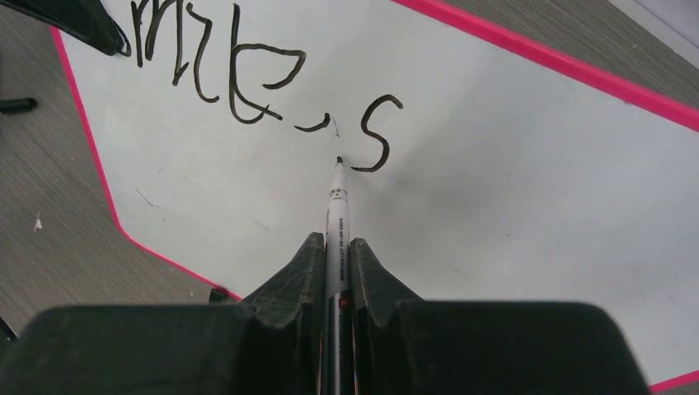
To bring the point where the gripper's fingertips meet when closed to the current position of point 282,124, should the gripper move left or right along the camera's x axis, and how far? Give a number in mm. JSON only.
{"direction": "left", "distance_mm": 30}

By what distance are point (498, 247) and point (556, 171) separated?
0.053 metres

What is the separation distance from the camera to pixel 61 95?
409mm

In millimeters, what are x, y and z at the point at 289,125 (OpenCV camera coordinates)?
(-29, -40, 185)

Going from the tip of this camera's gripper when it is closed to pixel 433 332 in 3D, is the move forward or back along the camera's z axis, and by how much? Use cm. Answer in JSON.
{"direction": "back", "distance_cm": 11.6}

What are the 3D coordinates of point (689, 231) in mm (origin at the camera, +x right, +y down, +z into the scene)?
(148, 13, 152)

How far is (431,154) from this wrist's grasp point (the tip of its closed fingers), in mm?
62

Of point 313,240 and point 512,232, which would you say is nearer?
point 313,240

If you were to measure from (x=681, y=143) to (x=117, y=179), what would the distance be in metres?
0.339

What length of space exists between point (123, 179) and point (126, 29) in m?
0.132

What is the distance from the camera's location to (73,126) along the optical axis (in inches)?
15.95

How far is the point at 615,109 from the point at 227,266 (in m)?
0.283

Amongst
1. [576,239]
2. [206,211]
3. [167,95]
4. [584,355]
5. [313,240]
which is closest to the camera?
[584,355]

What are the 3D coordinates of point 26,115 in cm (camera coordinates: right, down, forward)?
(-37.0, -10.1, 41.0)

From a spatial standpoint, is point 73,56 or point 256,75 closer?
point 256,75

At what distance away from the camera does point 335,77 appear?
0.160 m

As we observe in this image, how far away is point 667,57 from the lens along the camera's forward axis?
1.193ft

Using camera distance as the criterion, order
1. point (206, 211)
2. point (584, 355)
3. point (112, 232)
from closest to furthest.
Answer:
point (584, 355) → point (206, 211) → point (112, 232)

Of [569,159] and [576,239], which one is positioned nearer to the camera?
[569,159]

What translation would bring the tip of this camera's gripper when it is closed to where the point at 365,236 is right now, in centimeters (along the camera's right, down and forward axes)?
(1.5, 0.3, 6.9)

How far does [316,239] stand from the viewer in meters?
0.138

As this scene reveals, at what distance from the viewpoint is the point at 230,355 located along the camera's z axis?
0.115 feet

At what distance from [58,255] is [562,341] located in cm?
50.0

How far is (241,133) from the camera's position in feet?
0.662

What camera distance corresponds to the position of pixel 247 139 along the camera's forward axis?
20.3cm

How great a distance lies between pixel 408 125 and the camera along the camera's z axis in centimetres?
16.2

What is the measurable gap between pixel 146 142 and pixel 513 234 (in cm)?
23.3
